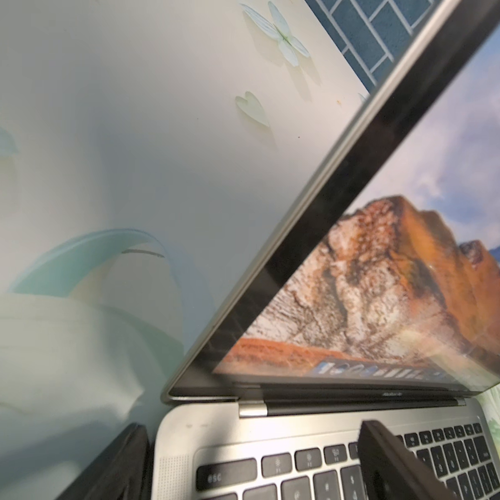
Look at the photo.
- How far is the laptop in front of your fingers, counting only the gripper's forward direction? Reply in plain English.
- 2.0 centimetres along the approach axis.
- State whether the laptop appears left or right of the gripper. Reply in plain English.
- Right, no doubt.
